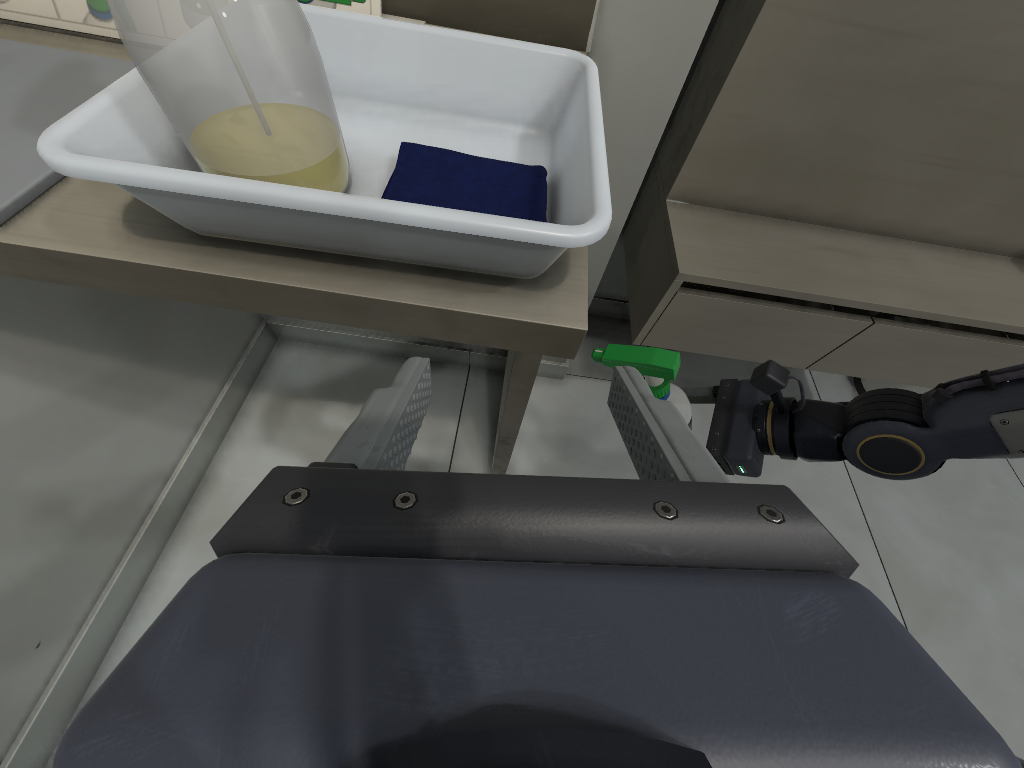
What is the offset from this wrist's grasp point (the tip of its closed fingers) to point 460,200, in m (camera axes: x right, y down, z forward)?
(-0.043, -0.136, 0.106)

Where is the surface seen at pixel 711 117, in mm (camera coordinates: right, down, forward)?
(350, -468, 633)

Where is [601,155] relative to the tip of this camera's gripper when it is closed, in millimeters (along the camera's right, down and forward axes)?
(53, -144, 66)

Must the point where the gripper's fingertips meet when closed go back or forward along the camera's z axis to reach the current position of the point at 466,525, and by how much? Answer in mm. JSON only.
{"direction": "back", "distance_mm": 99}

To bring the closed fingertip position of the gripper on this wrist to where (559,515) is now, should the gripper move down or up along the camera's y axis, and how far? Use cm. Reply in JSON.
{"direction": "down", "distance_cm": 2.6}

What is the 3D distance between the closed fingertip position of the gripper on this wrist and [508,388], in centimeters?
38.3

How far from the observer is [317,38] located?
1.018 ft

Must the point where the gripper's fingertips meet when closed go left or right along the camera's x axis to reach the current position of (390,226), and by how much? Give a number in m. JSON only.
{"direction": "left", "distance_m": 0.074}

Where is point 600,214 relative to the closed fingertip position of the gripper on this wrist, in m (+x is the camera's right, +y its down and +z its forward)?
(0.045, -0.092, 0.035)

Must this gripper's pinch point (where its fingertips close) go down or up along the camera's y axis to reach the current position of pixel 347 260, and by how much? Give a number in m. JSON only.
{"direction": "up", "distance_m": 0.083}

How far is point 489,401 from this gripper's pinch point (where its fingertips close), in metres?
0.941

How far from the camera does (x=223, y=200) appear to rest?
0.200 m

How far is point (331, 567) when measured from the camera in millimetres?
56

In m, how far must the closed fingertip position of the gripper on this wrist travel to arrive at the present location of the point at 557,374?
0.989

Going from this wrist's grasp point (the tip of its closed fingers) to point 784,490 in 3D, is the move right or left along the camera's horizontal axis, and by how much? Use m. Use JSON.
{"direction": "right", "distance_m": 0.054}

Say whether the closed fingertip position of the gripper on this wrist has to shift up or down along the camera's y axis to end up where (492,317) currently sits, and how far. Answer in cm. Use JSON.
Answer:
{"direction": "up", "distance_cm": 4.2}

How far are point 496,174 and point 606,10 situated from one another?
35.8cm

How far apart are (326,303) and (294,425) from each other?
913mm

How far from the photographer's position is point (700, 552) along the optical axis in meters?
0.062

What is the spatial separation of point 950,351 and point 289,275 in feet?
3.888
